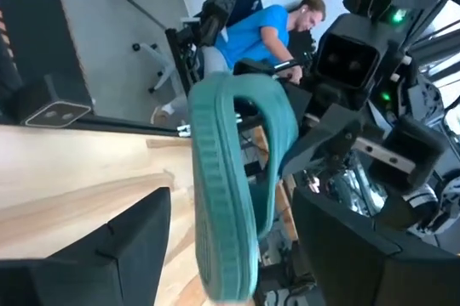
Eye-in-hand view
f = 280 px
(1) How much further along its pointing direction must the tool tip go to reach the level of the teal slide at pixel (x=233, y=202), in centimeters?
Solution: 1.7
